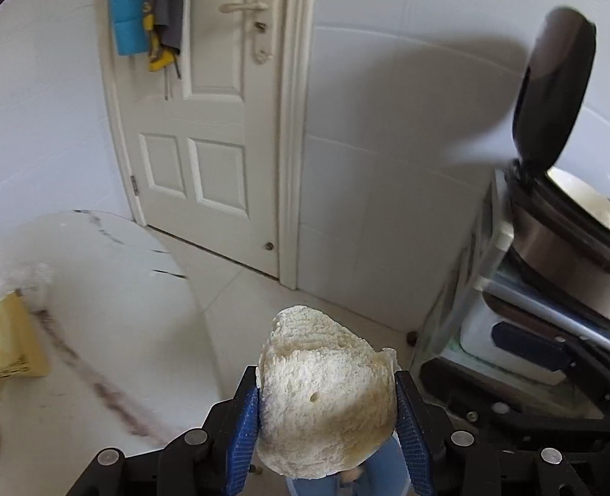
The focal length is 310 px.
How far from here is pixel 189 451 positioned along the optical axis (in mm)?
67

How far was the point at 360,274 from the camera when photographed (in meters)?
1.011

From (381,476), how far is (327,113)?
35.50 inches

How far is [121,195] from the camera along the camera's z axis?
4.360ft

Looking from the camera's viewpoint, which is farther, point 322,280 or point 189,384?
point 322,280

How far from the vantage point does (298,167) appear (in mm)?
883

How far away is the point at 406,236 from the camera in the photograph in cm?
85.1

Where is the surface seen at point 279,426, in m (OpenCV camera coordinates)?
(-0.009, 0.056, 0.089)

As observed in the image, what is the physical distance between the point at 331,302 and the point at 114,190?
1.105 meters

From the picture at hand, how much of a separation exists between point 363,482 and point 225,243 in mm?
972

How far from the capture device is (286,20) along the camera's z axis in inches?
26.06

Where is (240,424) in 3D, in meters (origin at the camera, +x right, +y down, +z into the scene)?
(-0.019, 0.049, 0.079)

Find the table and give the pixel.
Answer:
(88,309)

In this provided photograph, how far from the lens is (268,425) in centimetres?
9.1

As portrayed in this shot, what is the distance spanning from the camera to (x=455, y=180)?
68.4 centimetres

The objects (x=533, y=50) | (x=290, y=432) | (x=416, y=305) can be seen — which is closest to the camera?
(x=290, y=432)

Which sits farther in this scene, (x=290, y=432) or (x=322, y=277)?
(x=322, y=277)

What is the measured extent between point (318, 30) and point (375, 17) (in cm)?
14.8
